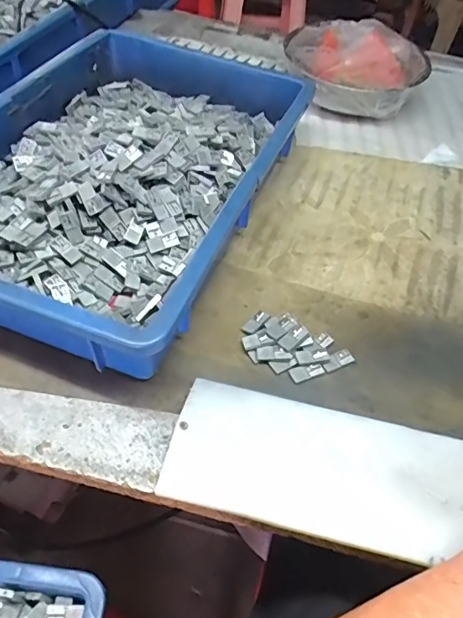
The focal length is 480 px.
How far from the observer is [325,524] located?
0.331m

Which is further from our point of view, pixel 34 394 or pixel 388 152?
pixel 388 152

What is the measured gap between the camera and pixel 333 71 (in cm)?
70.7

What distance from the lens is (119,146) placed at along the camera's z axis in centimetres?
46.0

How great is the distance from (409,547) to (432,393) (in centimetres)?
13.3

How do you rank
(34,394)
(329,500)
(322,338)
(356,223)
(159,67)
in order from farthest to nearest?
(159,67) > (356,223) > (322,338) > (34,394) > (329,500)

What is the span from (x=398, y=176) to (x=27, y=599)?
584mm

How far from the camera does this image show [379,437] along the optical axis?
36.4 centimetres

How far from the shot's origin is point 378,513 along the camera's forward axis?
33.3 cm

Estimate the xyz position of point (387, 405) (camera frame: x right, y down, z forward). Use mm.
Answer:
(127, 79, 396)

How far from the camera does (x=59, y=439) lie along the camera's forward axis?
35.8cm

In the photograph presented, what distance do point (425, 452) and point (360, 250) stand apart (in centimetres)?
22.7

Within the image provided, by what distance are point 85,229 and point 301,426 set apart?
0.842 ft

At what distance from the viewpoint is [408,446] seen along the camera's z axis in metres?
0.363

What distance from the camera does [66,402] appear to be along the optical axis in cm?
37.8

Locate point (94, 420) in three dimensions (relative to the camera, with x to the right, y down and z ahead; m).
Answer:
(-0.105, 0.085, 0.371)

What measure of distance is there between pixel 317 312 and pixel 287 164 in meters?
0.237

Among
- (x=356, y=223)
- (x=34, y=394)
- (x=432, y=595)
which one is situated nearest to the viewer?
(x=432, y=595)

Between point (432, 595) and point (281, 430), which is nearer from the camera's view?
point (432, 595)

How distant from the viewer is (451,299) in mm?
473

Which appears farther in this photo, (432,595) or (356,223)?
(356,223)

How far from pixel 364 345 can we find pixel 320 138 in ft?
1.132

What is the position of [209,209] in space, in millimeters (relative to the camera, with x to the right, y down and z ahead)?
(-22, -97, 472)
